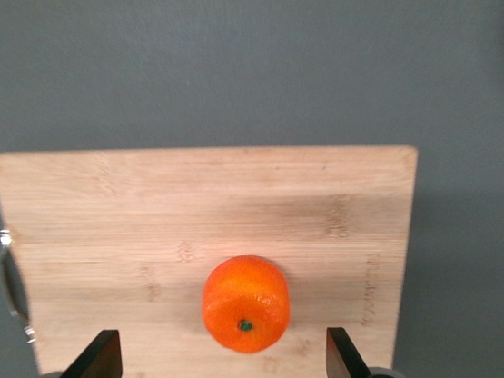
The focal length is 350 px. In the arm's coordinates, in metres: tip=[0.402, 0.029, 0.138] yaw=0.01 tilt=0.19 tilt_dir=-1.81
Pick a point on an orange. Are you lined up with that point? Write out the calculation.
Orange: pixel (246, 303)
Where the gripper would land: (239, 266)
Offset right in the picture: about 0.006 m
Offset up in the picture: about -0.020 m
Picture right, in the arm's axes = (cos(yaw), sin(yaw)) = (cos(0.01), sin(0.01)) = (1.000, 0.010)
Picture up, in the arm's axes = (-sin(yaw), cos(yaw)) = (-0.010, 1.000)
Move = offset right * picture right + offset up * picture up = 0.006 * (1.000, 0.010) + (-0.020) * (-0.010, 1.000) = (0.006, -0.020) m
Goal = tip + move = (0.402, 0.029) + (0.006, -0.020) = (0.408, 0.009) m
Distance to move = sqrt(0.006^2 + (-0.020)^2) = 0.021 m
Lined up (within 0.02 m)? 0.021 >= 0.02, so no
